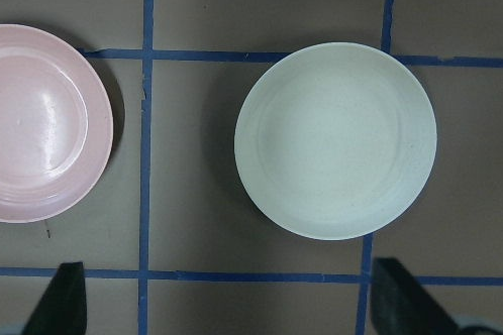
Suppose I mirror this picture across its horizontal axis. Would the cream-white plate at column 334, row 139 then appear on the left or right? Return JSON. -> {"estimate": "right"}
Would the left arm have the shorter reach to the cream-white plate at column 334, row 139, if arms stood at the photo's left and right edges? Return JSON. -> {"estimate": "no"}
